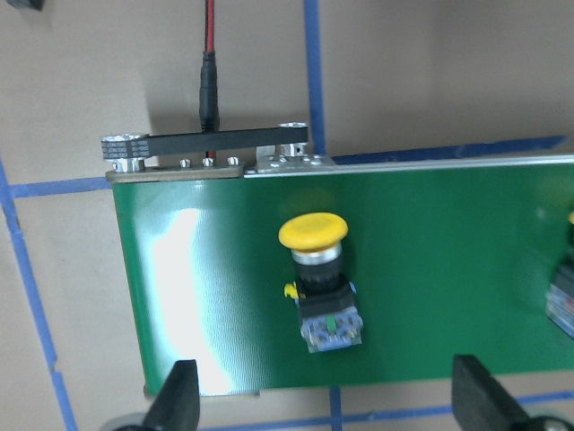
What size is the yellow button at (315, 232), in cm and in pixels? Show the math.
Physical size ≈ 4.1 cm
Edge pixels: (279, 232), (347, 232)
Size in the image = 347 - 279 = 68 px
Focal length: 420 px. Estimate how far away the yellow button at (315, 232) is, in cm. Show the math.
Distance = focal length * physical size / size in the image = 420 * 4.1 / 68 = 25.3 cm
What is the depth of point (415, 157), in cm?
32.1
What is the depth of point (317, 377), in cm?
28.6
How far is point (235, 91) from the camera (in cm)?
30.1
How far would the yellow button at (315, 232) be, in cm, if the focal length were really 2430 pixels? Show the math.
Distance = focal length * physical size / size in the image = 2430 * 4.1 / 68 = 146.5 cm
